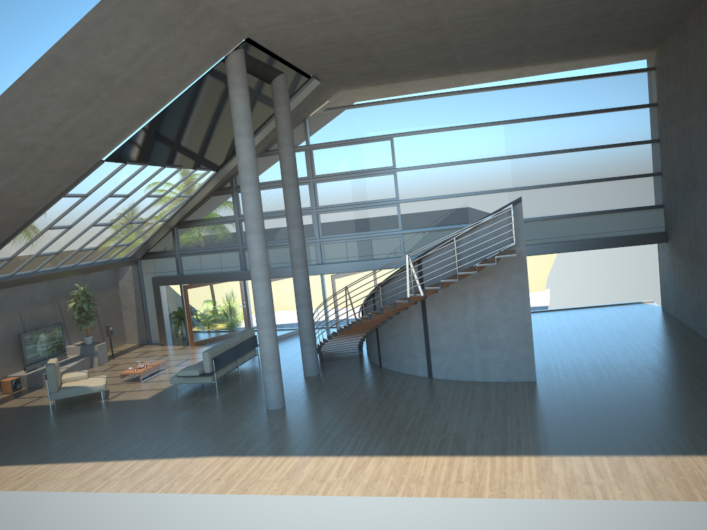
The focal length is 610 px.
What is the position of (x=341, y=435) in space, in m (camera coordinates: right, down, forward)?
(-0.20, 2.85, 10.24)

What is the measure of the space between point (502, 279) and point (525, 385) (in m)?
2.09

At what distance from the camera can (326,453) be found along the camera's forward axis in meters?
9.53

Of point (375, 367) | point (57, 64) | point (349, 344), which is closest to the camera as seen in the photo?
point (57, 64)

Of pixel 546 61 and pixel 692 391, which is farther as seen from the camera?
pixel 546 61

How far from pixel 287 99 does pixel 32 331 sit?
9.49m

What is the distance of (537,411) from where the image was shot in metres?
10.4

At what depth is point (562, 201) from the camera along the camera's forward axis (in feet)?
56.1

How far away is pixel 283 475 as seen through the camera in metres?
8.88

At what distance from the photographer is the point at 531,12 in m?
11.7

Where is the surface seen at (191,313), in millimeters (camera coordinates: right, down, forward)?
(-5113, 1544, 19420)

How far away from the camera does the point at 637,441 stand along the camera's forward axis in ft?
28.8

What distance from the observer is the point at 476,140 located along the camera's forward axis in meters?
17.1

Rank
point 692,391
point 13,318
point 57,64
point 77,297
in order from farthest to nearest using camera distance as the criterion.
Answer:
point 77,297, point 13,318, point 692,391, point 57,64

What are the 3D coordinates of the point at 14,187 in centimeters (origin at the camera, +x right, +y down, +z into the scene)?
(-623, -143, 1126)

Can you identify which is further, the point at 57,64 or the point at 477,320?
the point at 477,320

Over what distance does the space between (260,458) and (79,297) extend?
10.8 meters

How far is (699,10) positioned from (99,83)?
38.6 ft

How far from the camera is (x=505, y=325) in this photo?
1212 cm

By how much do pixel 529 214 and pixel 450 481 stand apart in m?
10.7

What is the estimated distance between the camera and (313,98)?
54.6ft

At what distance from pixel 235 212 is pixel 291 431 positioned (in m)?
9.53

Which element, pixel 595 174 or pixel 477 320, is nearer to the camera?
pixel 477 320
